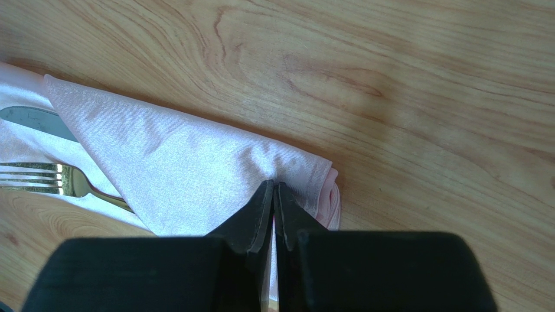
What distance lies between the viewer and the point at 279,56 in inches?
5.37

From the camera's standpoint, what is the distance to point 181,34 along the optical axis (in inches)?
5.86

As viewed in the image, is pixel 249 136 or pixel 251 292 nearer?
pixel 251 292

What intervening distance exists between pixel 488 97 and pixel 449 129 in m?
0.019

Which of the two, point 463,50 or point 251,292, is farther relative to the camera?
point 463,50

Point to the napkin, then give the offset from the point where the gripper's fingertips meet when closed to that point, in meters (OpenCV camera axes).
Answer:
(182, 169), offset (-0.051, -0.009, 0.009)

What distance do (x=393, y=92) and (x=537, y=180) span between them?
0.232ft

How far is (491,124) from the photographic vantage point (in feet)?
0.385

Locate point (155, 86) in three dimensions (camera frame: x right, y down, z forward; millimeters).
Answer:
(-70, -41, 164)

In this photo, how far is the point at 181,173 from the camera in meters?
0.159

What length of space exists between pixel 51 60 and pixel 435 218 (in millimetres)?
250

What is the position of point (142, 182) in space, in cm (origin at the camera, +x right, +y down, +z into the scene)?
(-7.8, 1.6, 16.7)

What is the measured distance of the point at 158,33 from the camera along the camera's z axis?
0.502 ft

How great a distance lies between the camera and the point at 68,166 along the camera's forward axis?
0.193 metres

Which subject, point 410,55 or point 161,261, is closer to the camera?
point 161,261

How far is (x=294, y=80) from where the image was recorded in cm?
13.8

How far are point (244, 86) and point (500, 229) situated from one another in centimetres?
14.2

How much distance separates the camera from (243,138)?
147 mm
